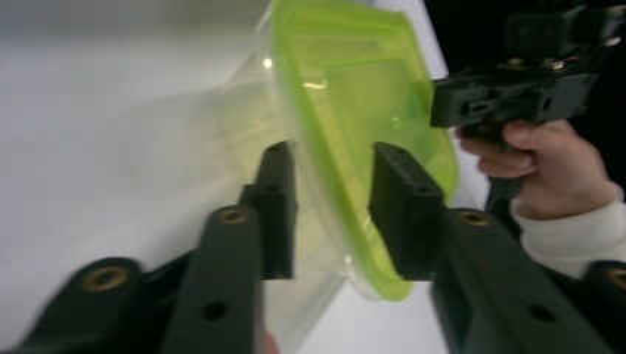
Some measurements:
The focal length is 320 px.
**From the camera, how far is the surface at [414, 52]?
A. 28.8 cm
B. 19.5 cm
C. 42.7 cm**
B.

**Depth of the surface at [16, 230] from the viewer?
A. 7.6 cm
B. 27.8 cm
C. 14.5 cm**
A.

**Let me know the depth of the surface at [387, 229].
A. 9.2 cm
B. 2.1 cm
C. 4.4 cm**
A.

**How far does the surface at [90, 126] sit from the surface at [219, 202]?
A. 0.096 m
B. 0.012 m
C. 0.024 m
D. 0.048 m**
D.

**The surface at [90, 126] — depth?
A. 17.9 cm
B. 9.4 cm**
B.

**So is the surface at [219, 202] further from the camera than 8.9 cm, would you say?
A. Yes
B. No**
A.

